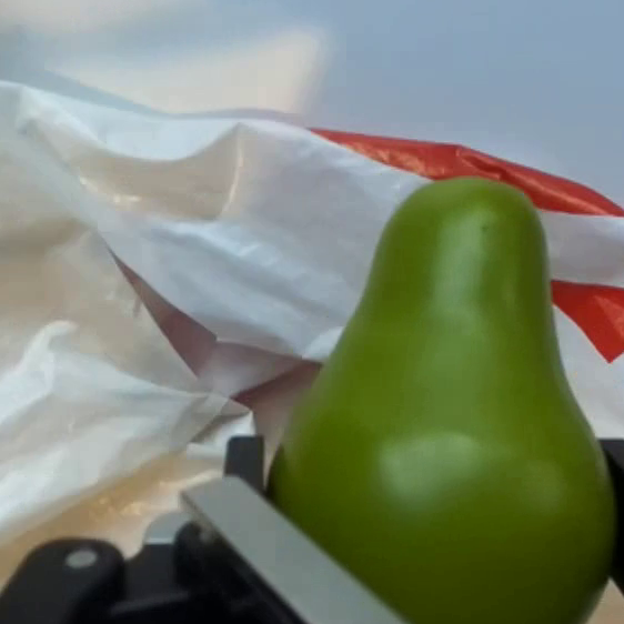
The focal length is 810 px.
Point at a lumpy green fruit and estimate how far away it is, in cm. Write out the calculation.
Location: (440, 480)
Edges: (335, 348), (608, 484)
Size in pixels = √((608 − 335)² + (484 − 348)²) = 305 px
Actual size ≈ 5.2 cm
Distance = focal length × actual size ÷ size in pixels = 810 × 5.2 ÷ 305 = 13.8 cm
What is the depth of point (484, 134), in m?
0.244
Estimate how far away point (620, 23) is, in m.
0.228
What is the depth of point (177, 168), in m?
0.228
